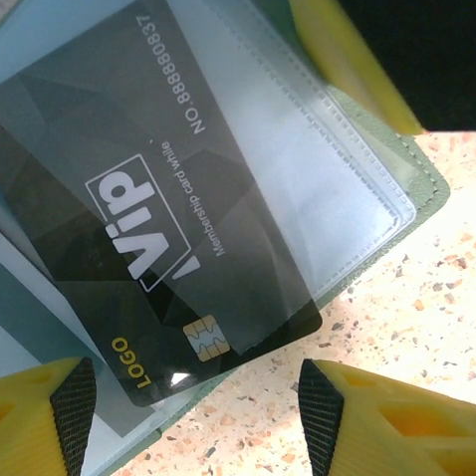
Q1. Which way would you flick the dark grey plastic VIP card located at column 141, row 247, right or left from the camera's view, to widen its gap to the open grey-green folding wallet located at column 360, row 197?
A1. Left

Q2. Pushing the open grey-green folding wallet located at column 360, row 197 rightward: does that bring it nearer the image centre?
A2. No

Q3. Which side of centre, right or left, is the only one the dark grey plastic VIP card located at column 141, row 247 is absent from?
A3. Right

